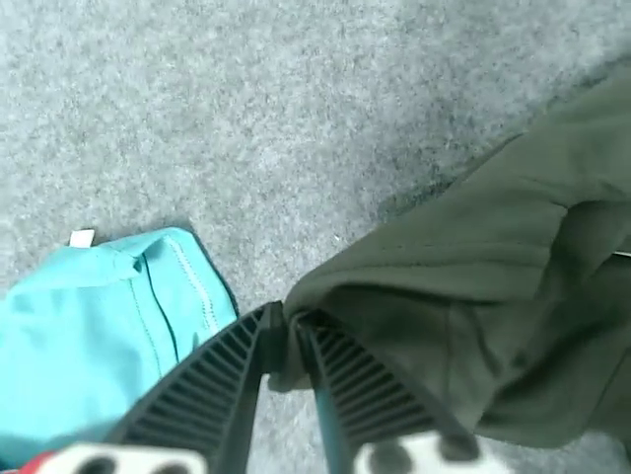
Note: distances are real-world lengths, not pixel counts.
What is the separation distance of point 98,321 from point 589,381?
21.4 cm

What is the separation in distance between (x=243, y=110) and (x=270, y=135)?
0.058 ft

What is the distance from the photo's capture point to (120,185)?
0.732 feet

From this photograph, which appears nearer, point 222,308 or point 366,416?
point 366,416

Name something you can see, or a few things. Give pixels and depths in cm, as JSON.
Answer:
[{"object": "teal shirt", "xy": [89, 327], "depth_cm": 21.8}]

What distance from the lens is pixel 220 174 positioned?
21.4 centimetres

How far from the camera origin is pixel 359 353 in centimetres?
10.6

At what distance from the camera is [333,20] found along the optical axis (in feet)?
0.667

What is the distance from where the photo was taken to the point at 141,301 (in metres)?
0.219

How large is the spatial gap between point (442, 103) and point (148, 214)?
14.8 centimetres

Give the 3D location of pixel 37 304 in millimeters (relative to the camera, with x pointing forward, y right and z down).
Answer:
(223, -133, 36)

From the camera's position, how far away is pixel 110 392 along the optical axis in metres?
0.214

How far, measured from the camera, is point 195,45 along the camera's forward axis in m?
0.211

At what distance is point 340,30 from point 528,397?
0.562ft

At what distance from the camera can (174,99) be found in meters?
0.214

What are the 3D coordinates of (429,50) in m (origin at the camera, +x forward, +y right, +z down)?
(0.199, 0.054, -0.080)

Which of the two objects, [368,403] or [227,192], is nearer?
[368,403]
